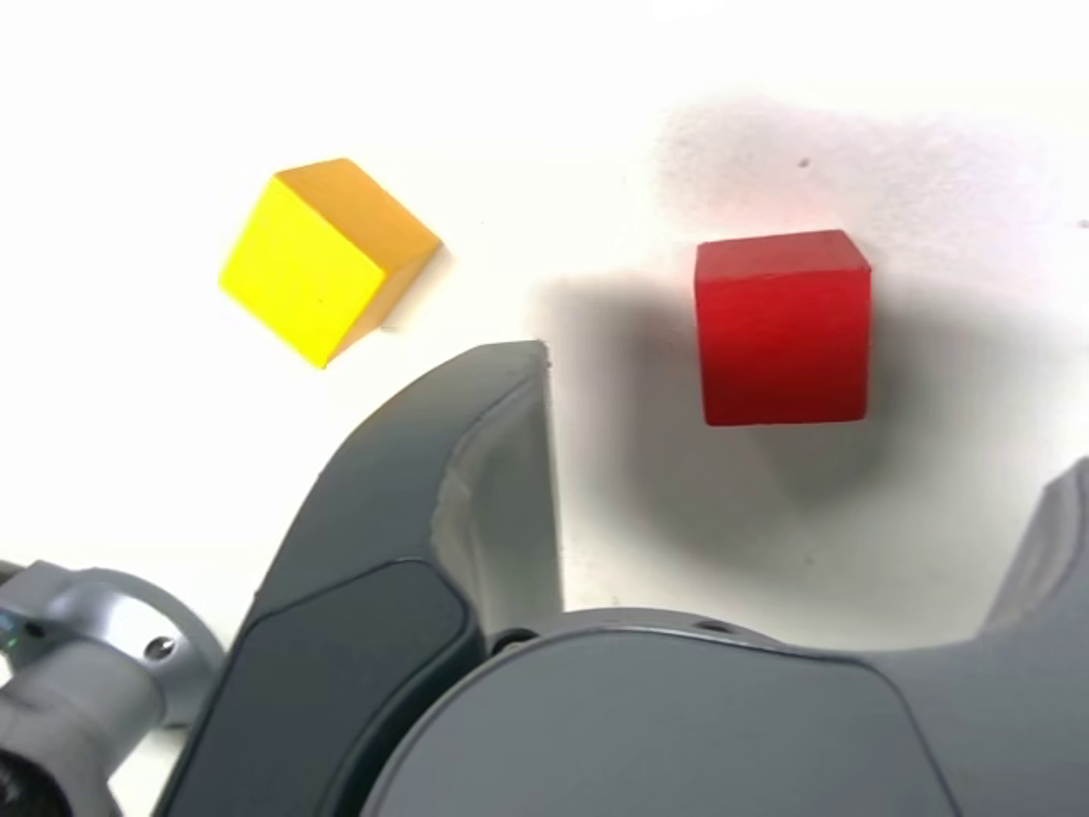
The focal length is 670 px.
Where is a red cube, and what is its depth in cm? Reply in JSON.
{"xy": [780, 298], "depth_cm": 15.6}
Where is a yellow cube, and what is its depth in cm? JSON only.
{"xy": [327, 256], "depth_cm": 17.9}
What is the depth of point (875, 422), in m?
0.21
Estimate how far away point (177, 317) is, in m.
0.25
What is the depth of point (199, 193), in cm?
22.4
